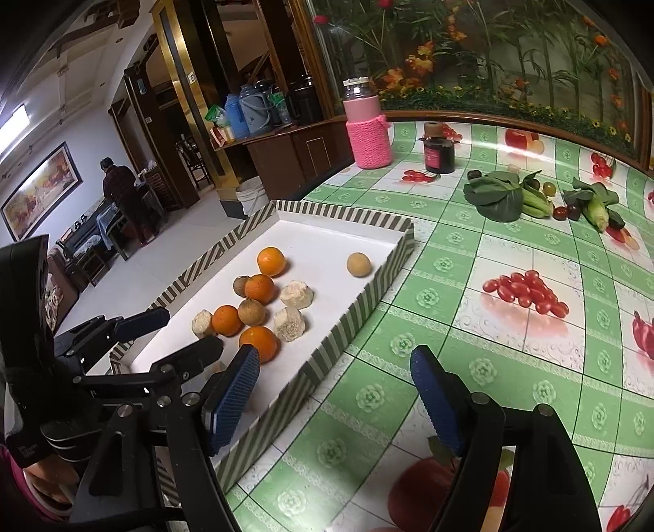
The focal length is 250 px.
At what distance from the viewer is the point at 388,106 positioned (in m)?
1.048

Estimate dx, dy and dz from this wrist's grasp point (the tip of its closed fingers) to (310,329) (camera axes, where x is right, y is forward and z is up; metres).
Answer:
(-0.022, 0.092, -0.006)

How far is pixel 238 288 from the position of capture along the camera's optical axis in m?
0.263

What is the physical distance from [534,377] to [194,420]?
8.42 inches

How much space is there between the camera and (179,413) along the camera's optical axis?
62 mm

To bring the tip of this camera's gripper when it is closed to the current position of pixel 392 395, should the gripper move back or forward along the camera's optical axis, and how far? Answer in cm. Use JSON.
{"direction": "forward", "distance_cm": 3.5}

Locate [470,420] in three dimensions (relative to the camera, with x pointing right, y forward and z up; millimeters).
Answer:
(44, 64, -45)

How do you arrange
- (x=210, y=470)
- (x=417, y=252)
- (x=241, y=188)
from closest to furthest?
(x=210, y=470)
(x=417, y=252)
(x=241, y=188)

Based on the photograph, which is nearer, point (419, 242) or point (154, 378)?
point (154, 378)

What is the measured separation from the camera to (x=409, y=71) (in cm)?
85.3

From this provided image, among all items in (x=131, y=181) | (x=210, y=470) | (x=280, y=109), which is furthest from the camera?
(x=131, y=181)

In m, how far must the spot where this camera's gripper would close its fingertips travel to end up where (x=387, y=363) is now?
0.073

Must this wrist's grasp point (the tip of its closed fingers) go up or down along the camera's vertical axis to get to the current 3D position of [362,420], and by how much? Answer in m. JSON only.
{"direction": "down", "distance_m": 0.060}

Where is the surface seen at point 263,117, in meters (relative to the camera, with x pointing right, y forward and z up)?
(-0.440, 1.277, 1.019)

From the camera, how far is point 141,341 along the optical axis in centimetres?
24.5

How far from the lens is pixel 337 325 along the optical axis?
0.571 ft

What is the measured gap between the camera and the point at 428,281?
231mm

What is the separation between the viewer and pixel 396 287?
9.29 inches

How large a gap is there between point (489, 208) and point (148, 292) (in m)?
2.410

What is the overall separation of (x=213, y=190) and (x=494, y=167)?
151.29 inches

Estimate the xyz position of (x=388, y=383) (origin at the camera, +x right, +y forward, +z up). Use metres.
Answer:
(0.040, 0.172, -0.075)

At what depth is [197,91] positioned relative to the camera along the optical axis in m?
1.335

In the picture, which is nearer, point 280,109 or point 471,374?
point 471,374

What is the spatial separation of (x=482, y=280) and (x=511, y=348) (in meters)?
0.077

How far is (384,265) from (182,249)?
254.3cm

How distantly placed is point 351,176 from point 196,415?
466 mm

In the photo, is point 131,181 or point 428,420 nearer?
point 428,420
